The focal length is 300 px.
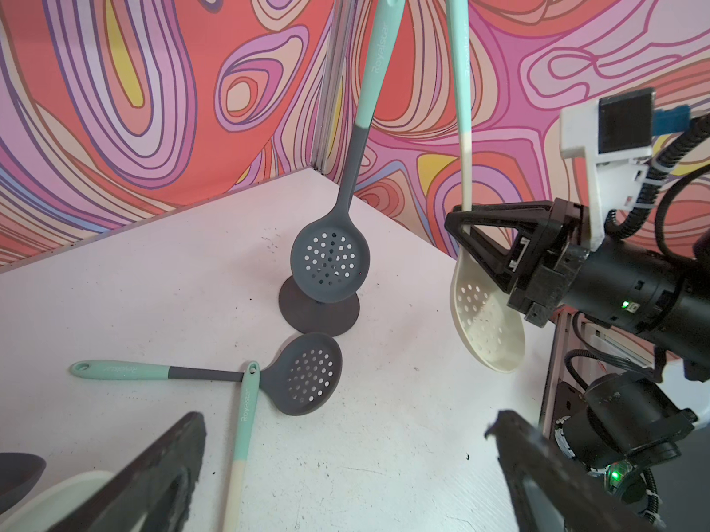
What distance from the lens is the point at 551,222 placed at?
222mm

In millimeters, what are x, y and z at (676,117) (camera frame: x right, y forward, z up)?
(189, 177, 82)

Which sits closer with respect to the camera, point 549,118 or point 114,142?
point 114,142

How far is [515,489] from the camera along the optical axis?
8.7 cm

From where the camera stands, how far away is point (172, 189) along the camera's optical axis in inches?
23.24

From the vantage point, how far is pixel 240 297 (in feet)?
1.584

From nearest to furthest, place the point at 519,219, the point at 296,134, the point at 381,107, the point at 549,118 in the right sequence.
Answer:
the point at 519,219, the point at 549,118, the point at 381,107, the point at 296,134

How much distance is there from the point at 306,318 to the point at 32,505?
34.0 cm

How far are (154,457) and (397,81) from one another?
78.1cm

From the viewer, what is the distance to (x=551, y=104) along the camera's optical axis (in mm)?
543

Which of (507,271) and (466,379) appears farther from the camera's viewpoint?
(466,379)

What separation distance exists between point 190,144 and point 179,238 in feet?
0.592

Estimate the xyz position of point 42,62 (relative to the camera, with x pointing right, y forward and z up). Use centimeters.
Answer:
(-40.2, 36.9, 24.5)

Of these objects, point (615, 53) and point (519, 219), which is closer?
point (519, 219)

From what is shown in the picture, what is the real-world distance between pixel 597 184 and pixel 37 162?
0.655 m

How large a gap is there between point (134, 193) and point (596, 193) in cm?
66.4

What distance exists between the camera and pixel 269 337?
1.470 feet

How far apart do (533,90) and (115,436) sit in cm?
78.9

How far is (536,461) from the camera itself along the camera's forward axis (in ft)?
0.252

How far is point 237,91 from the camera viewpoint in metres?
0.600

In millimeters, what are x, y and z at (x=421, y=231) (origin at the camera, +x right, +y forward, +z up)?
(181, 814, 88)

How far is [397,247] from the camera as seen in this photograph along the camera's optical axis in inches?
27.18

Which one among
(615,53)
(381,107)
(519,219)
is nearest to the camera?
(519,219)
